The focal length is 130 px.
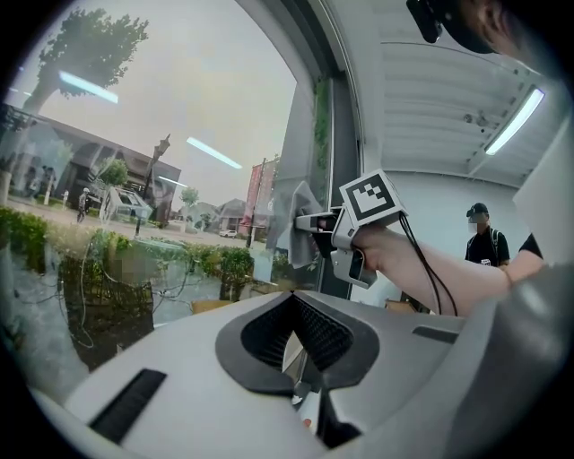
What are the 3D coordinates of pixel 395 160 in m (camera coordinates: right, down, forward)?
(1.885, -1.181, 1.861)

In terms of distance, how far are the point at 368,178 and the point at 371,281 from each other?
0.537 ft

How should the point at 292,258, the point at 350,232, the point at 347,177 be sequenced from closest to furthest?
1. the point at 350,232
2. the point at 292,258
3. the point at 347,177

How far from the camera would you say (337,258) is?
0.206 metres

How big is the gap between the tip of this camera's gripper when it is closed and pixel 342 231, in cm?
11.1

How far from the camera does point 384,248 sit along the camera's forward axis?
0.172m

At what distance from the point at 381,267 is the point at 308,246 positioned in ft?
0.487

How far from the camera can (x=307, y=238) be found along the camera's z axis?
28.5 centimetres

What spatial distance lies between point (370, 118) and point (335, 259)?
68.39 inches

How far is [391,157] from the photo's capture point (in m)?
1.850

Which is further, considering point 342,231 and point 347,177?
point 347,177

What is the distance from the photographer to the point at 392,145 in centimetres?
162.1

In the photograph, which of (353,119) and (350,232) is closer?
(350,232)

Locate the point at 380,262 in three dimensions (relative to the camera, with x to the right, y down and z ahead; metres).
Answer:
(0.137, 0.053, 0.176)

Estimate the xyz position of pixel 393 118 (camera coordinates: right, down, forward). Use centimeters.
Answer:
(132.9, -137.9, 117.4)

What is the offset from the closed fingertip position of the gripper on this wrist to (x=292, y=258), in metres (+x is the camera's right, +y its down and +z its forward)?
(0.000, 0.010, 0.156)

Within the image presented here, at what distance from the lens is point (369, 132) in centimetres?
128.0

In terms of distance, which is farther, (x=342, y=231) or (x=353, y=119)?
(x=353, y=119)

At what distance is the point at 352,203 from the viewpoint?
0.175m

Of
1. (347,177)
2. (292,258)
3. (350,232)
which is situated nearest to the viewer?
(350,232)

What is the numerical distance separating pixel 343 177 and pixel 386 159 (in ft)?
7.337

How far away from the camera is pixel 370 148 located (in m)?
1.394

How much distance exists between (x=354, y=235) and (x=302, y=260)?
0.437 ft

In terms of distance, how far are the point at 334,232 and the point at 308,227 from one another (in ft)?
0.208

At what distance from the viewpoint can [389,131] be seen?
1387mm
